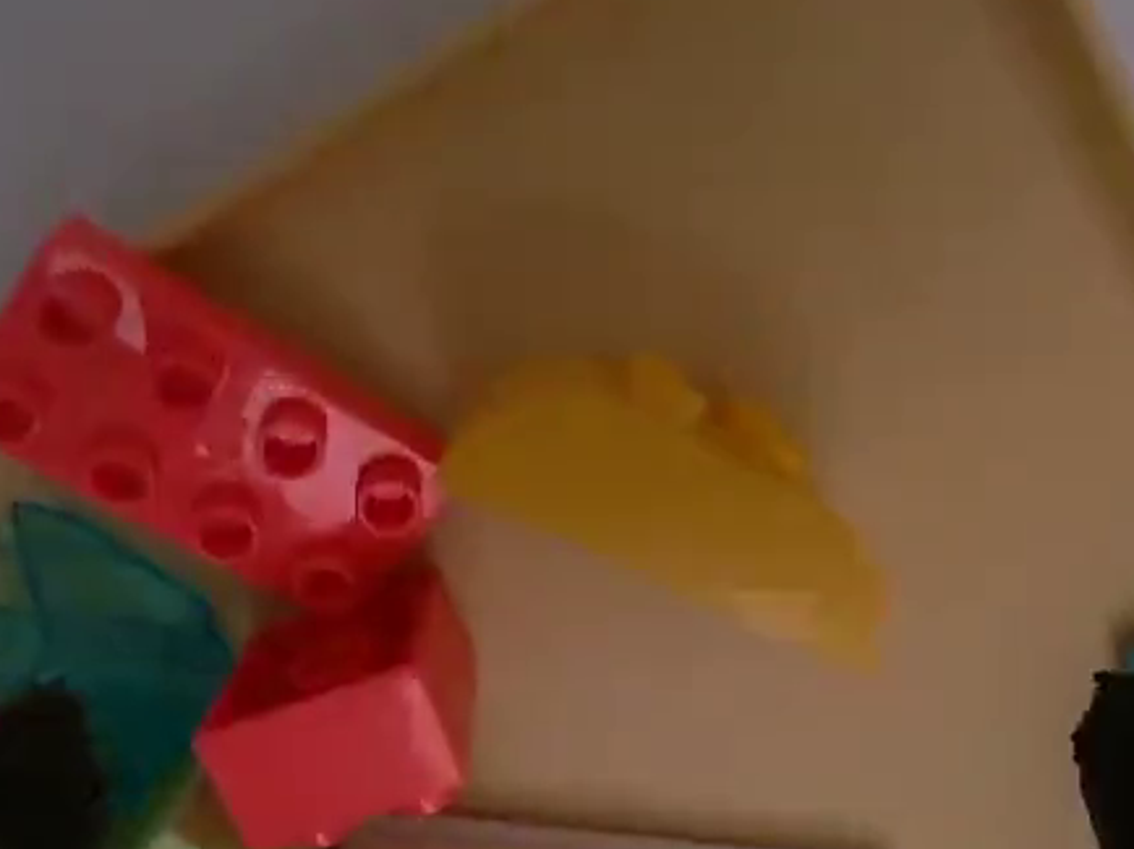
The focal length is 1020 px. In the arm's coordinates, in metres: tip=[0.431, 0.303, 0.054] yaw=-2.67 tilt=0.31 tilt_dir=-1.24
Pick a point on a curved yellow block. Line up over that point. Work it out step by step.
Curved yellow block: at (659, 492)
Where the gripper would land: (579, 578)
Gap right in the image: about 0.010 m
Gap up in the image: about 0.012 m
Image right, in the arm's axes = (cos(yaw), sin(yaw)) = (cos(-2.67), sin(-2.67)) = (-0.891, -0.454)
Image up, in the arm's axes = (-sin(yaw), cos(yaw)) = (0.454, -0.891)
Move = gap right * image right + gap up * image up = 0.010 * (-0.891, -0.454) + 0.012 * (0.454, -0.891) = (-0.003, -0.015) m
Target = tip + move = (0.431, 0.303) + (-0.003, -0.015) = (0.428, 0.288) m
Distance to move = sqrt((-0.003)^2 + (-0.015)^2) = 0.015 m
Lined up already (within 0.02 m)? 0.015 < 0.02, so yes
